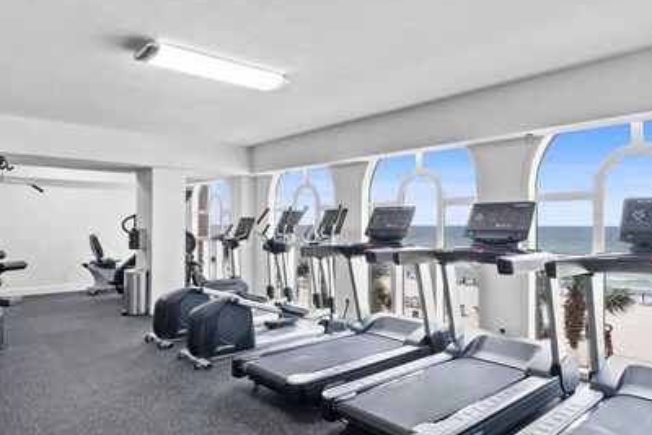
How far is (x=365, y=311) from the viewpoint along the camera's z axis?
18.9ft

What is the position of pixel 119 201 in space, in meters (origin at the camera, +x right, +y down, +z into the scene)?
(-4.60, -0.35, 9.59)

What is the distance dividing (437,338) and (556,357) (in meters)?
1.05

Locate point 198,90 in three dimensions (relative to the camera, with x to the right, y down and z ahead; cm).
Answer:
(-129, -126, 443)

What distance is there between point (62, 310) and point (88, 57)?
4.90 m

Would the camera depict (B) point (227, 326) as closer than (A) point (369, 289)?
Yes

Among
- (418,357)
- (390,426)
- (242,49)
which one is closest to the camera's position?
(390,426)

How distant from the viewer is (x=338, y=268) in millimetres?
6530

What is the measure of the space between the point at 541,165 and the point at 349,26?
273 centimetres

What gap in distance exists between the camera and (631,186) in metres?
3.99

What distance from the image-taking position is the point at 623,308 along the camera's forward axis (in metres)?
5.11

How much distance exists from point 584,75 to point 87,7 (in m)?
3.85

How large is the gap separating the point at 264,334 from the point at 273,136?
306cm

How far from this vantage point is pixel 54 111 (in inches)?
197

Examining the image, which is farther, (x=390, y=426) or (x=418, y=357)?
(x=418, y=357)

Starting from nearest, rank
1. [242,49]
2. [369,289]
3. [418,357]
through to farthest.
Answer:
1. [242,49]
2. [418,357]
3. [369,289]

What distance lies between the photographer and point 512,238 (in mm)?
3770

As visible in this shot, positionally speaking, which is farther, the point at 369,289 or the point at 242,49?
the point at 369,289

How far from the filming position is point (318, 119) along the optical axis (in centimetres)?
585

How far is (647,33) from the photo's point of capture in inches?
135

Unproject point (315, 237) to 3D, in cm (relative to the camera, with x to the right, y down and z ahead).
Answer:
(-16, 26, 577)

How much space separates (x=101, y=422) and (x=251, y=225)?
4095mm

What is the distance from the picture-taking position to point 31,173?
803 cm
